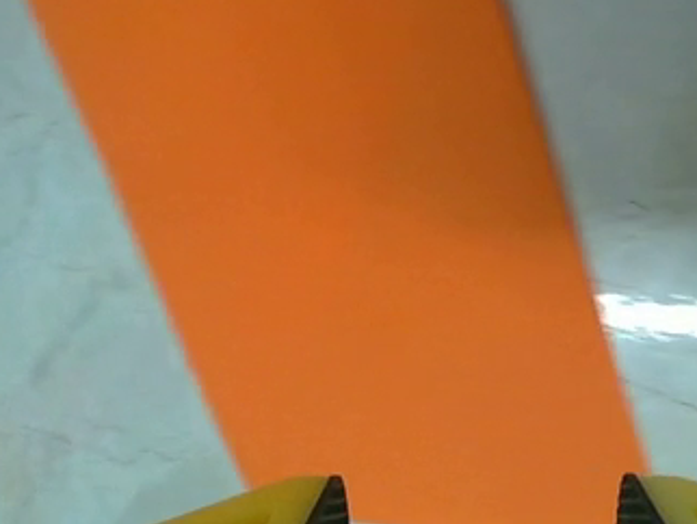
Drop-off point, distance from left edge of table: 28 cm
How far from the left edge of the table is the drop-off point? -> The drop-off point is 28 cm from the left edge of the table.
Does the camera see the spot at column 265, row 449 at a greater distance than the paper at pixel column 306, row 109? Yes or no? -> Yes.
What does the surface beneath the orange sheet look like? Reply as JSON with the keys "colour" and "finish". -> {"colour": "pale grey", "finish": "shiny"}
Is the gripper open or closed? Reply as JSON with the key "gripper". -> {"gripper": "open"}
Does the spot at column 33, row 55 appear deeper in the image than the spot at column 594, row 16? Yes or no? -> Yes.
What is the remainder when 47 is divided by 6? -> Five
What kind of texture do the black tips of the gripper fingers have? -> Ridged
